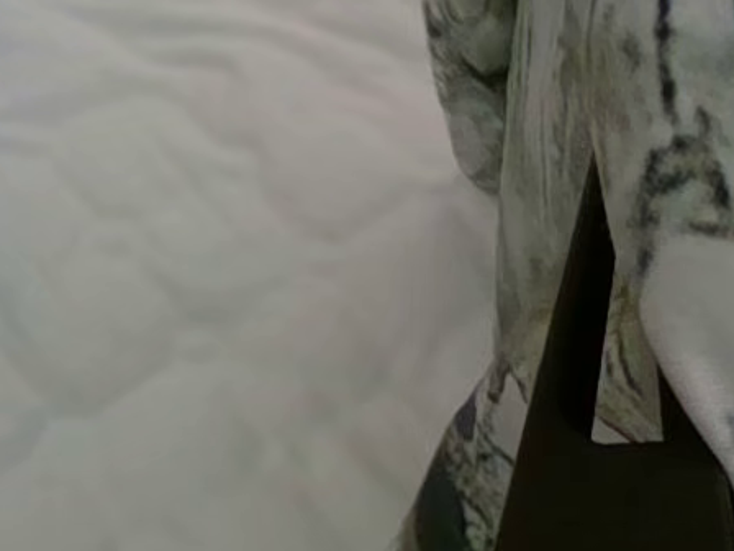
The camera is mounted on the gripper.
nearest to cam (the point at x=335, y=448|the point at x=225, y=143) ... the point at x=335, y=448
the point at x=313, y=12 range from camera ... 57 cm
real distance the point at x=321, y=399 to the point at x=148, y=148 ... 16 cm
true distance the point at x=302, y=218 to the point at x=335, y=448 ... 11 cm
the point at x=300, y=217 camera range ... 51 cm
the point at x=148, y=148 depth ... 55 cm
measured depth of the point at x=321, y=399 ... 47 cm
